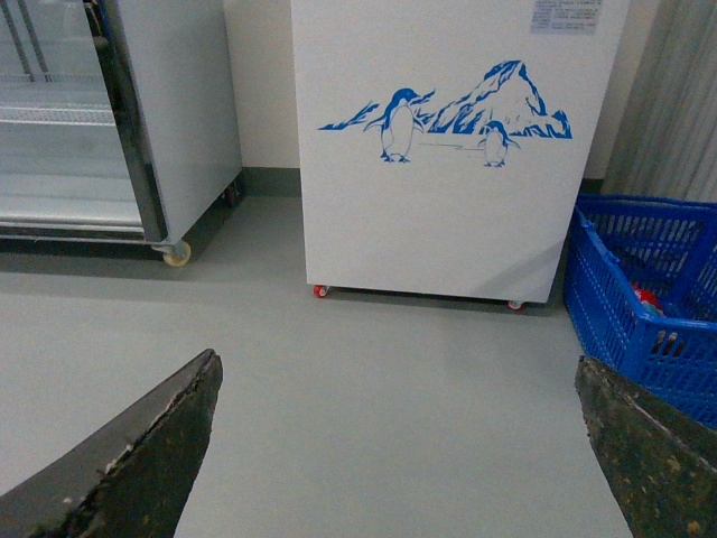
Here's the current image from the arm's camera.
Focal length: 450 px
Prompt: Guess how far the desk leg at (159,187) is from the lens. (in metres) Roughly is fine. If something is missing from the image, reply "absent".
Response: absent

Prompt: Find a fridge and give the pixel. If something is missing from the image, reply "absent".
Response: (448,147)

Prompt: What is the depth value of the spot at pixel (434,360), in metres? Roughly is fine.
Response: 0.83 m

